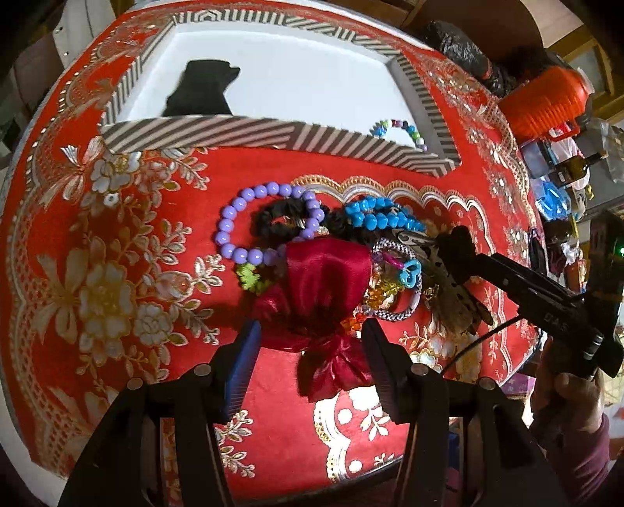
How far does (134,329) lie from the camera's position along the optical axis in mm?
116

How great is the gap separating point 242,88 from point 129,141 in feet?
0.375

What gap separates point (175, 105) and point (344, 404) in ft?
0.771

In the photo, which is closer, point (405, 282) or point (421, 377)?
point (421, 377)

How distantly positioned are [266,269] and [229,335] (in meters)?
0.048

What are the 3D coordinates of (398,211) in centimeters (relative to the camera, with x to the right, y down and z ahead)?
(7.1, -4.1, 18.5)

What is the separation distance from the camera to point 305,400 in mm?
144

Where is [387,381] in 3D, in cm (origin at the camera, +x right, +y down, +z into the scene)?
(2.7, 4.3, 7.7)

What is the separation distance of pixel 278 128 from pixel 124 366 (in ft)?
0.625

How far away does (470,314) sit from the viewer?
172mm

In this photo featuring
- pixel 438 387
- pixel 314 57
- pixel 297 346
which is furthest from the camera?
pixel 314 57

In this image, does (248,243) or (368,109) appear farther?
(368,109)

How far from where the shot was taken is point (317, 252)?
0.120 m

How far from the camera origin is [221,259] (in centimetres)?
14.5

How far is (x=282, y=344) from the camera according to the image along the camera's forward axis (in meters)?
0.130

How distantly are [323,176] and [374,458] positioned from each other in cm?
24.4

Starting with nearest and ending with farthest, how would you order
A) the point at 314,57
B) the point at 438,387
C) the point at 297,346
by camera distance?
the point at 438,387
the point at 297,346
the point at 314,57

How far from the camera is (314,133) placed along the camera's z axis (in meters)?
0.156

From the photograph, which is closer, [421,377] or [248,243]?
[421,377]

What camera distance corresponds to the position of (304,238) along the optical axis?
144 mm

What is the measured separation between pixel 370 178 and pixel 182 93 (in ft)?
0.553

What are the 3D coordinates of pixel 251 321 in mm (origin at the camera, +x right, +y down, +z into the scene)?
(-29, 28, 108)

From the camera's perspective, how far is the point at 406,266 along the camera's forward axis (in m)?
0.162
